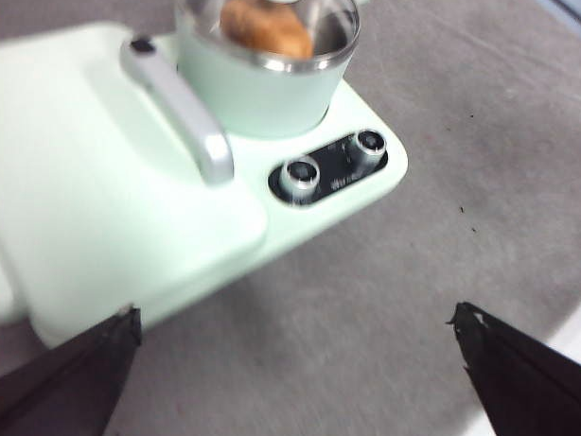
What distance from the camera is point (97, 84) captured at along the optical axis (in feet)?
1.14

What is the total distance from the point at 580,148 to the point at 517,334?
2.014 feet

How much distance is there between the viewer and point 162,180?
0.32 meters

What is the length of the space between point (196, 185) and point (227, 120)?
9.0 cm

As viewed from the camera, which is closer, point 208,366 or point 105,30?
point 208,366

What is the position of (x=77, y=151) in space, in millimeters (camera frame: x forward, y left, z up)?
(312, 153, 48)

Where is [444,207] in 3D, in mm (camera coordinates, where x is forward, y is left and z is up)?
(479, -172, 12)

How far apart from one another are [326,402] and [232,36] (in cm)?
31.4

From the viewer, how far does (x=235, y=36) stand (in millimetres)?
367

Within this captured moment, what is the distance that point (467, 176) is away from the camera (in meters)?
0.51

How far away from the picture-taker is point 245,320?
0.37m

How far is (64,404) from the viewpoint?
91 millimetres

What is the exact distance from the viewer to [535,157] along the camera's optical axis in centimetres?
55.8

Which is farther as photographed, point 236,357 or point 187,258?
point 236,357

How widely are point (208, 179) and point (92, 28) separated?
191mm

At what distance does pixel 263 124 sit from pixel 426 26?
1.377 ft

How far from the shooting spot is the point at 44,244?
27.4 cm

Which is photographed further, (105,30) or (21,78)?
(105,30)

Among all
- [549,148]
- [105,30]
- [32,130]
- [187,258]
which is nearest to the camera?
[187,258]

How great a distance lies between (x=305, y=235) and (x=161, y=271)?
12.6 cm

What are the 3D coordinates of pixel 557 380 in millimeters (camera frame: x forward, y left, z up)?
(79, -49, -30)

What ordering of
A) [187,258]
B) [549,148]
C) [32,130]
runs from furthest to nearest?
1. [549,148]
2. [32,130]
3. [187,258]

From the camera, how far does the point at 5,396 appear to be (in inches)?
3.14
